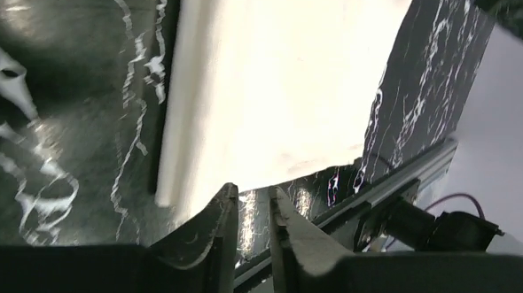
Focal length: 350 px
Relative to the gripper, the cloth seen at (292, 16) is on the right.
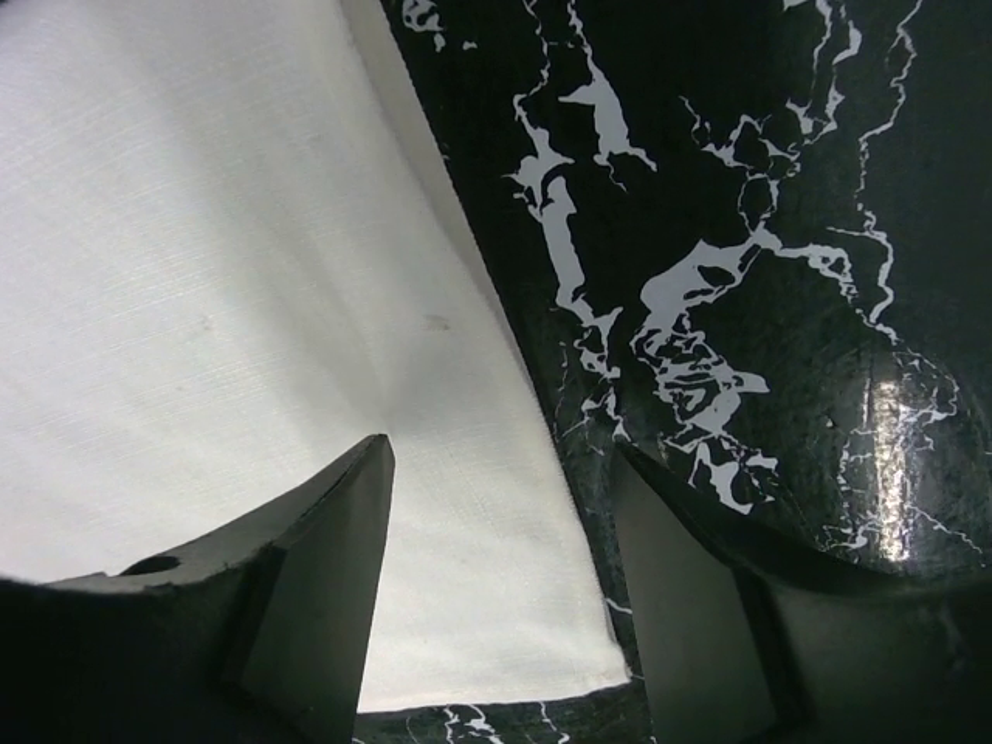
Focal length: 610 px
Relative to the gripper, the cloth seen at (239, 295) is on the left.
